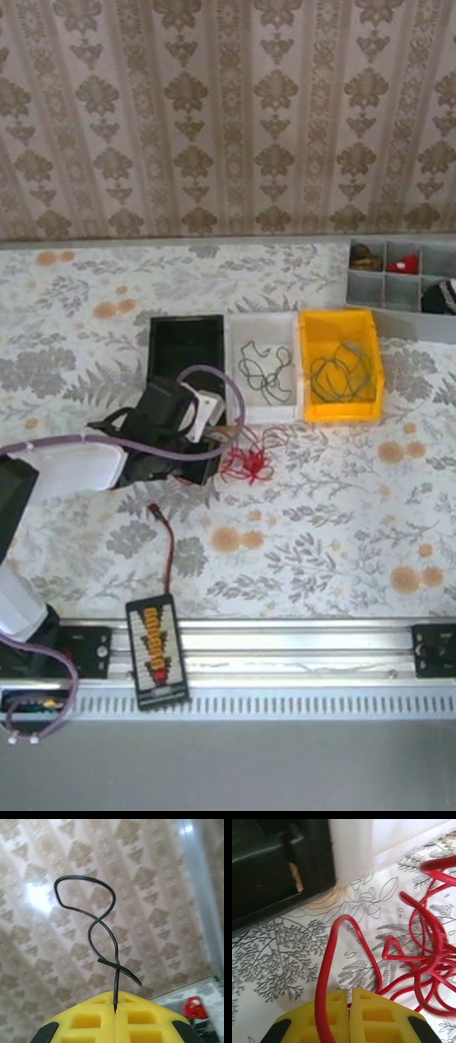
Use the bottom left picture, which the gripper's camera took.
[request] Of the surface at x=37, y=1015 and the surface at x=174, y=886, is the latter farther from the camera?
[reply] no
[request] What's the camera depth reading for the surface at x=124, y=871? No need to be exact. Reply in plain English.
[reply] 53 cm, roughly.
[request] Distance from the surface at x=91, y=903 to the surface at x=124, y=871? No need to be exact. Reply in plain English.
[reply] It comes to 14 cm.
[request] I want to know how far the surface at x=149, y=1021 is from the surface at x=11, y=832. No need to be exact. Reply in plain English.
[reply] Best guess: 57 cm.
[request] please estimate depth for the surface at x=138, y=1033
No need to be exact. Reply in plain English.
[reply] The depth is 6 cm.
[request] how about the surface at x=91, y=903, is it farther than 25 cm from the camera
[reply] yes
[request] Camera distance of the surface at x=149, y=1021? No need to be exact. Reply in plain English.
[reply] It's about 7 cm away.
